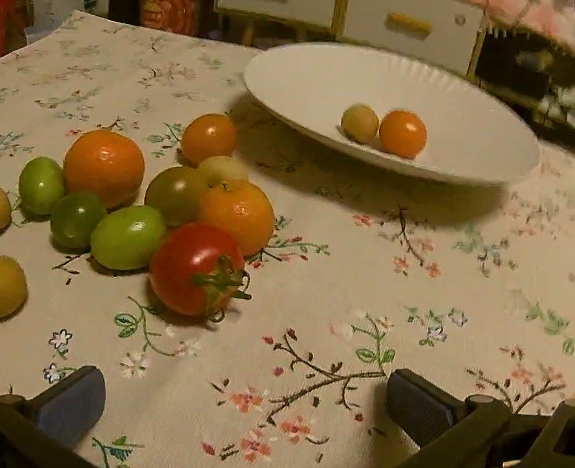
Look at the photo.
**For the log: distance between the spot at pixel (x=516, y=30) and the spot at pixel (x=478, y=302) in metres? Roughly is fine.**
1.04 m.

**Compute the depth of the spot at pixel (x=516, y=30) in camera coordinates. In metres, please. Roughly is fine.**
0.91 m.

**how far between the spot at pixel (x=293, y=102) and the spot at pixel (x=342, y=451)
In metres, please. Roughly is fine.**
0.23 m.

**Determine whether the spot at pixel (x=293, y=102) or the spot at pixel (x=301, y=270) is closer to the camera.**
The spot at pixel (x=301, y=270).

